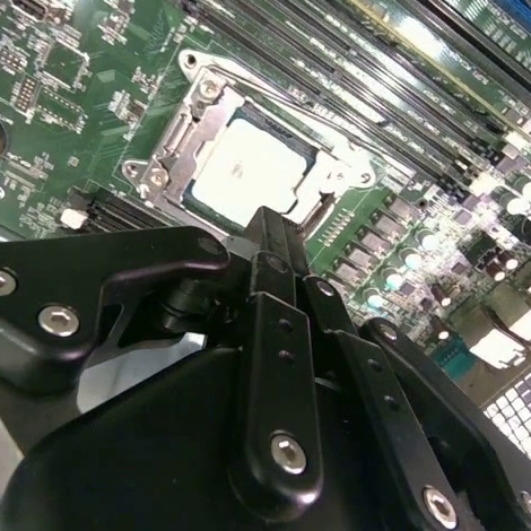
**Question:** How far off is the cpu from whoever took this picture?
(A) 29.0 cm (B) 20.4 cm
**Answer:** B

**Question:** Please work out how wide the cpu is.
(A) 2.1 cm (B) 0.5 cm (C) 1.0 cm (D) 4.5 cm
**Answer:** D

